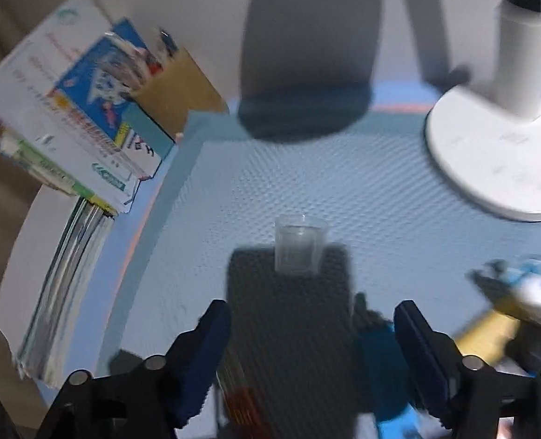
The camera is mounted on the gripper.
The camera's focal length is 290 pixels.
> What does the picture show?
A small whitish cylindrical object sits on a grey-blue surface between dark gripper fingers, with books, a brown container and other clutter around it.
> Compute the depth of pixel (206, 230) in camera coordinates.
0.248 m
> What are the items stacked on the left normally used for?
They look like books or magazines, which are used for reading.
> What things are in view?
Gripper fingers, small whitish cylinder, books, brown container, white round base, blurry colourful items
